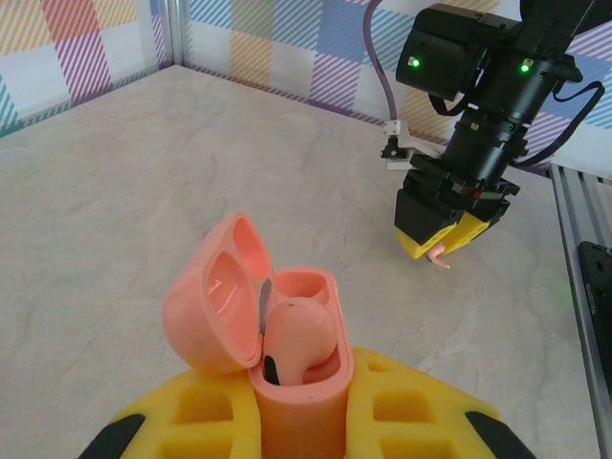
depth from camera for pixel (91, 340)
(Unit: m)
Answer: roughly 0.294m
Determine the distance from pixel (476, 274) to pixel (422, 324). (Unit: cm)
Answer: roughly 10.4cm
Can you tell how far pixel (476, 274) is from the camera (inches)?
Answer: roughly 15.8in
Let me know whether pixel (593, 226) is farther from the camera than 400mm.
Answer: yes
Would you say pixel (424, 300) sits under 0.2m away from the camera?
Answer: no
